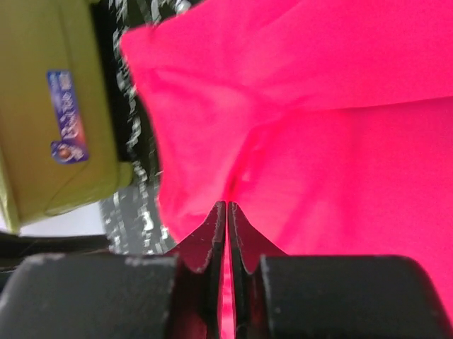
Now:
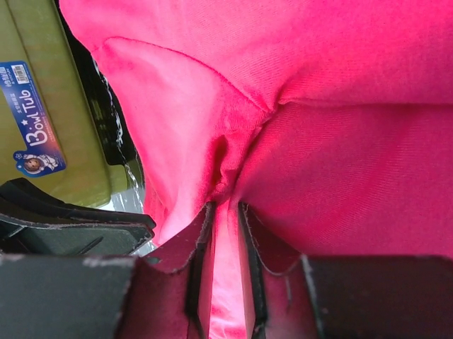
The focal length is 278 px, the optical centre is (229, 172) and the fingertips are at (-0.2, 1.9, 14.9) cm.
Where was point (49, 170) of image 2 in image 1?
[74, 160]
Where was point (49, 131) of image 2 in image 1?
[79, 128]
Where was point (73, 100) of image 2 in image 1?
[100, 106]
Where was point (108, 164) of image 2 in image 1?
[119, 161]
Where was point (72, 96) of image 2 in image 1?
[100, 103]
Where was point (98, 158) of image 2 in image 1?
[112, 155]
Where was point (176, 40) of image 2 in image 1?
[223, 69]
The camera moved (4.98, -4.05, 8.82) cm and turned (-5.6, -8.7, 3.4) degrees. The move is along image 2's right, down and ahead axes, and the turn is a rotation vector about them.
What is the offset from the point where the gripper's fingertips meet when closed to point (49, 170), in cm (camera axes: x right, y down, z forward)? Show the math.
In image 1: (74, 160)
Lens distortion: small
Corrected for the turn = (74, 160) rotated by (5.6, 8.7, -3.4) degrees = (123, 142)
Parallax in x = 123 - 49 = 74 px
Pixels from centre = 123 - 229 = -106 px
Depth = (focal length · move right - pixels from centre · move ahead) / parallax = (278 · 4.98 - (-106) · 8.82) / 74 = (1384.44 - (-934.92)) / 74 = 2319.36 / 74 = 31.3 cm
Right of the camera ≈ -20.5 cm
Down from the camera ≈ -0.2 cm
Offset = (right, down, depth) - fingertips = (-20.5, -0.2, 31.3) - (-0.2, 1.9, 14.9) = (-20.3, -2.1, 16.4) cm
Would the fingertips close on that exact spot? no
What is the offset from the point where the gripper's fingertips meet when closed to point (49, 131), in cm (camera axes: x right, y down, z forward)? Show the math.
In image 1: (79, 128)
Lens distortion: small
Corrected for the turn = (79, 128) rotated by (5.6, 8.7, -3.4) degrees = (125, 111)
Parallax in x = 125 - 49 = 76 px
Pixels from centre = 125 - 229 = -104 px
Depth = (focal length · move right - pixels from centre · move ahead) / parallax = (278 · 4.98 - (-104) · 8.82) / 76 = (1384.44 - (-917.28)) / 76 = 2301.72 / 76 = 30.3 cm
Right of the camera ≈ -19.9 cm
Down from the camera ≈ -4.6 cm
Offset = (right, down, depth) - fingertips = (-19.9, -4.6, 30.3) - (-0.2, 1.9, 14.9) = (-19.7, -6.5, 15.4) cm
Would the fingertips close on that exact spot? no
